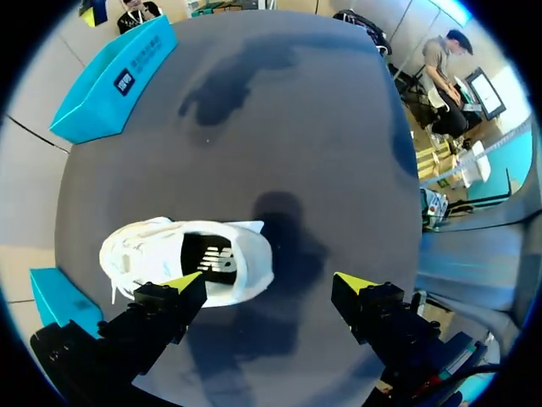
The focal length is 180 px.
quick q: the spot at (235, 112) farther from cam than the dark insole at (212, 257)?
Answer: yes
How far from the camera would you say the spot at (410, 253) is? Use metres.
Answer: 0.240 metres
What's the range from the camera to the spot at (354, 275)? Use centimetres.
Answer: 23.7 centimetres
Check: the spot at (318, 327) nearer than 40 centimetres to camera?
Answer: yes
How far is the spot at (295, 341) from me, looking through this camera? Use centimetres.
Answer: 22.1 centimetres
